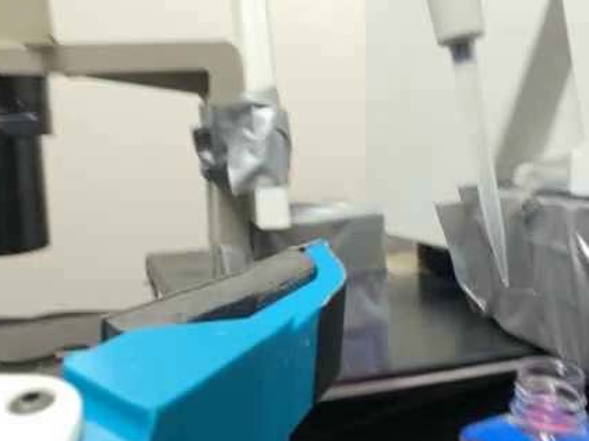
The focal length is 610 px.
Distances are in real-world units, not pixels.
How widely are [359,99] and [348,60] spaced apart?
0.08 meters

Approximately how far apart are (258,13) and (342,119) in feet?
2.62

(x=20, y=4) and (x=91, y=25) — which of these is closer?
(x=20, y=4)

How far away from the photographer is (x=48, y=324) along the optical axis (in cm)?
46.4

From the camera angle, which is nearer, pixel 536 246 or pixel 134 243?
pixel 536 246

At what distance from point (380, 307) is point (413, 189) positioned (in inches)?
12.07

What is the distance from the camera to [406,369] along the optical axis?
448 millimetres

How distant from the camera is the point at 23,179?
358 mm

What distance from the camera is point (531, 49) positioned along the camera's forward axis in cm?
55.5

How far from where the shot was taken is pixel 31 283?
3.508 ft

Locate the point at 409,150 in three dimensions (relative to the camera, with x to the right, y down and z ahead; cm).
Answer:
(13.1, -8.1, 70.3)

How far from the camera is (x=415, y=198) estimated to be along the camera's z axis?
0.70 meters

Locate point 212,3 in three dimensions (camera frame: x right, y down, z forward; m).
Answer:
(-0.144, -0.384, 1.047)

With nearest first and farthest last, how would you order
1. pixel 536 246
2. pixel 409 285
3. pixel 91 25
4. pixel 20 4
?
pixel 20 4, pixel 536 246, pixel 409 285, pixel 91 25

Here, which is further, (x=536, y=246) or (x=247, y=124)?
(x=536, y=246)

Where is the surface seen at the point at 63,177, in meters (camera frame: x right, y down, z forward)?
(-0.411, -0.076, 1.060)

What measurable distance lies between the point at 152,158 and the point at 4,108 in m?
0.77

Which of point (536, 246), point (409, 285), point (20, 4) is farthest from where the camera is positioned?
point (409, 285)

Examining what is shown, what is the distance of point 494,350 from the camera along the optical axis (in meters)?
0.49

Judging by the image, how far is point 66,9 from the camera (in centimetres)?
98.7

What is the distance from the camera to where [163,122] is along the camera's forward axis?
109.0 cm

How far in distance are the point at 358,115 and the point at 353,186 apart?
13.9 cm

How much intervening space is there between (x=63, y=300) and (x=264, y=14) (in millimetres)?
849
